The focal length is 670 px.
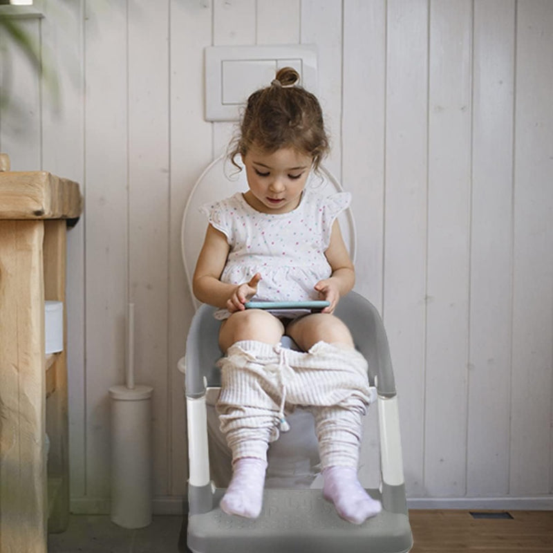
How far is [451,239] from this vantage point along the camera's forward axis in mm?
1569

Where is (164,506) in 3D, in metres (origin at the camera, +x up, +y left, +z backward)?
(-0.56, 0.27, -1.61)

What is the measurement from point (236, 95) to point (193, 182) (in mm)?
223

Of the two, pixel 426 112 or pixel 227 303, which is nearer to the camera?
pixel 227 303

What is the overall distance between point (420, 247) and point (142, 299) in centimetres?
67

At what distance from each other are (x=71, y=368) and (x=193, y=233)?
463mm

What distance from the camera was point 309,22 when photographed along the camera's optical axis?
1.53 m

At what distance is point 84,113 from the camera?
61.4 inches

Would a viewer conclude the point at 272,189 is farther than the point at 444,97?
No

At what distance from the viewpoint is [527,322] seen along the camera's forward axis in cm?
158

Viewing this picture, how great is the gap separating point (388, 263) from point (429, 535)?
62 centimetres

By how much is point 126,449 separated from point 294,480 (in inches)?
23.2

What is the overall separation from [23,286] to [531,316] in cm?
113

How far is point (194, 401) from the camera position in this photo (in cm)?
103

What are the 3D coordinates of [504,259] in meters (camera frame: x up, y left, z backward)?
(0.04, -0.54, -1.57)

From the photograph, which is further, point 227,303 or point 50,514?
point 50,514

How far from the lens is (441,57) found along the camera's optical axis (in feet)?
5.06

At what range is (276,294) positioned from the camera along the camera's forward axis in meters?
1.22

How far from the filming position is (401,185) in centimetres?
156

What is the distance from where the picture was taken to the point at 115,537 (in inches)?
57.9

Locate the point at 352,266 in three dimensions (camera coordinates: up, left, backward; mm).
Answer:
(20, -152, -1340)
